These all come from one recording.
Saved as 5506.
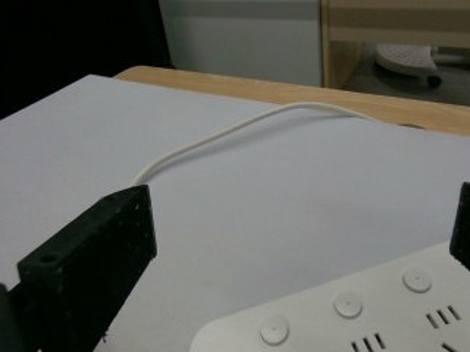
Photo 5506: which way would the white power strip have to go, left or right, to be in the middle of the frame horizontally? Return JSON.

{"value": "left"}

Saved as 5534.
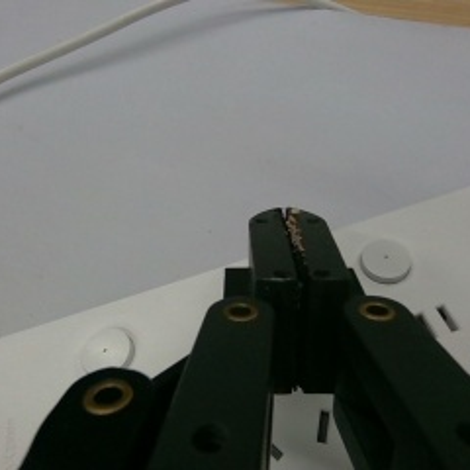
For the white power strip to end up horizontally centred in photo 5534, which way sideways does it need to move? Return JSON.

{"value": "left"}

